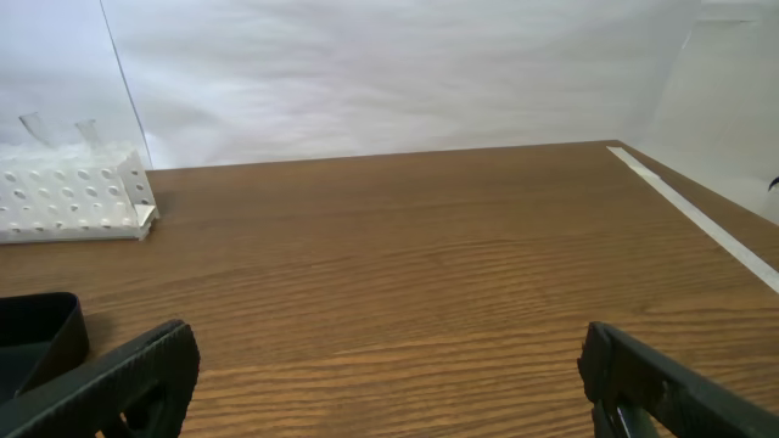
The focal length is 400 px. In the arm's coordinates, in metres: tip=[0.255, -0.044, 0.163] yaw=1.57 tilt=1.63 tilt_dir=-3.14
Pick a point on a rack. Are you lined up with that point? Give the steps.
Rack: pixel (73, 196)
Where the gripper would land if it went straight down: below the picture
Offset right in the picture: about -0.339 m
Offset up in the picture: about 0.266 m
Picture right, in the arm's axes = (cos(yaw), sin(yaw)) = (cos(1.57), sin(1.57)) = (0.001, 1.000)
Picture up, in the arm's axes = (-sin(yaw), cos(yaw)) = (-1.000, 0.001)
Move = offset right * picture right + offset up * picture up = -0.339 * (0.001, 1.000) + 0.266 * (-1.000, 0.001) = (-0.266, -0.339) m
New position = tip + move = (0.255, -0.044) + (-0.266, -0.339) = (-0.011, -0.383) m
Distance to move = sqrt((-0.266)^2 + (-0.339)^2) = 0.431 m
Lined up (within 0.02 m)? 0.431 >= 0.02, so no
